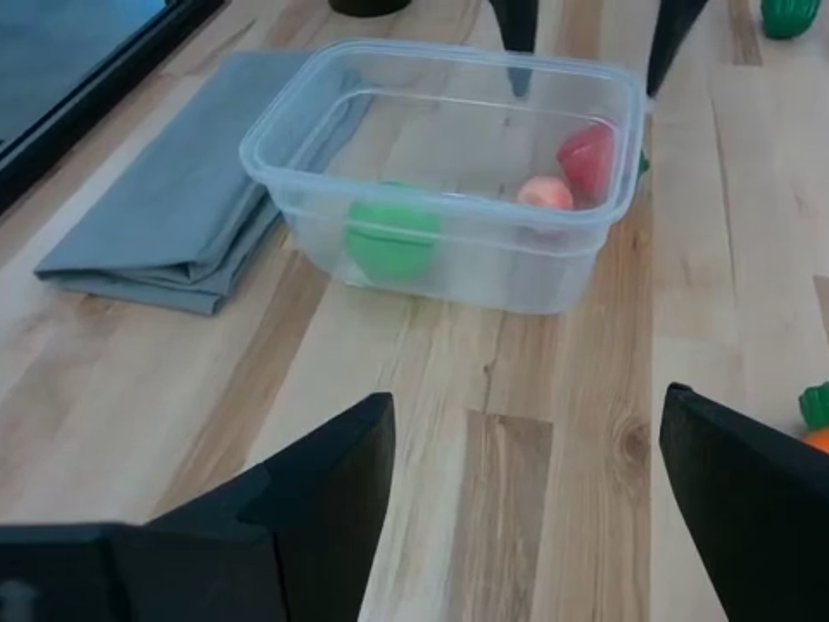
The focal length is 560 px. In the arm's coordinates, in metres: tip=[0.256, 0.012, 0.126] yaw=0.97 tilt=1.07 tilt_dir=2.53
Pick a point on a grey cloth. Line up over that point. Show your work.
Grey cloth: at (158, 249)
Going straight down, the gripper lands at: (495, 606)
Error right in the picture: about -0.177 m
Error up in the picture: about 0.167 m
Picture right, in the arm's axes = (cos(yaw), sin(yaw)) = (cos(0.97), sin(0.97)) = (0.565, 0.825)
Picture up, in the arm's axes = (-sin(yaw), cos(yaw)) = (-0.825, 0.565)
Move = error right * picture right + error up * picture up = -0.177 * (0.565, 0.825) + 0.167 * (-0.825, 0.565) = (-0.238, -0.052) m
New position = tip + move = (0.256, 0.012) + (-0.238, -0.052) = (0.018, -0.040) m
Distance to move = sqrt((-0.238)^2 + (-0.052)^2) = 0.244 m
Lined up before the move (within 0.02 m)? 0.244 >= 0.02, so no
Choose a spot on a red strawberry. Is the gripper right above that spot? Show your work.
Red strawberry: at (588, 147)
Going straight down, the gripper lands at: (495, 606)
Error right in the picture: about 0.056 m
Error up in the picture: about 0.219 m
Picture right, in the arm's axes = (cos(yaw), sin(yaw)) = (cos(0.97), sin(0.97)) = (0.565, 0.825)
Picture up, in the arm's axes = (-sin(yaw), cos(yaw)) = (-0.825, 0.565)
Move = error right * picture right + error up * picture up = 0.056 * (0.565, 0.825) + 0.219 * (-0.825, 0.565) = (-0.149, 0.170) m
New position = tip + move = (0.256, 0.012) + (-0.149, 0.170) = (0.107, 0.182) m
Distance to move = sqrt((-0.149)^2 + 0.170^2) = 0.226 m
Lined up (within 0.02 m)? 0.226 >= 0.02, so no
